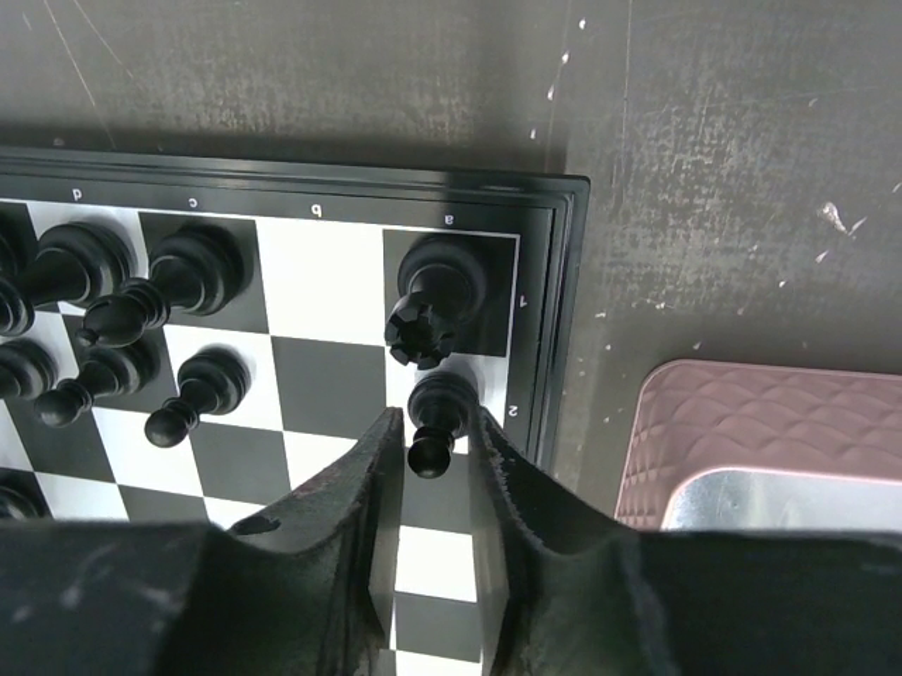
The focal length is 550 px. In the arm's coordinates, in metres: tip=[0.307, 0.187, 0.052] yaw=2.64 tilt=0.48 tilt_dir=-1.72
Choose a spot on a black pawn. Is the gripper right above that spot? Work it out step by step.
Black pawn: at (214, 379)
Where the gripper would land: (437, 417)
Offset right in the image ~ -0.069 m
Offset up in the image ~ 0.001 m
Image right, in the arm's axes = (cos(yaw), sin(yaw)) = (cos(2.64), sin(2.64)) = (-0.877, 0.481)
Image up, in the arm's axes = (-sin(yaw), cos(yaw)) = (-0.481, -0.877)
Move = offset right * image right + offset up * image up = -0.069 * (-0.877, 0.481) + 0.001 * (-0.481, -0.877) = (0.060, -0.034) m
Target = tip + move = (0.307, 0.187) + (0.060, -0.034) = (0.367, 0.153) m
Distance to move = sqrt(0.060**2 + (-0.034)**2) = 0.069 m
Lined up (within 0.02 m)? 0.069 >= 0.02, so no
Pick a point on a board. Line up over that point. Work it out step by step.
Board: at (327, 233)
Where the gripper would land: (437, 417)
Offset right in the image ~ -0.033 m
Offset up in the image ~ 0.045 m
Image right, in the arm's axes = (cos(yaw), sin(yaw)) = (cos(2.64), sin(2.64)) = (-0.877, 0.481)
Image up, in the arm's axes = (-sin(yaw), cos(yaw)) = (-0.481, -0.877)
Move = offset right * image right + offset up * image up = -0.033 * (-0.877, 0.481) + 0.045 * (-0.481, -0.877) = (0.007, -0.055) m
Target = tip + move = (0.307, 0.187) + (0.007, -0.055) = (0.314, 0.132) m
Distance to move = sqrt(0.007**2 + (-0.055)**2) = 0.055 m
Lined up before the move (within 0.02 m)? 0.055 >= 0.02, so no
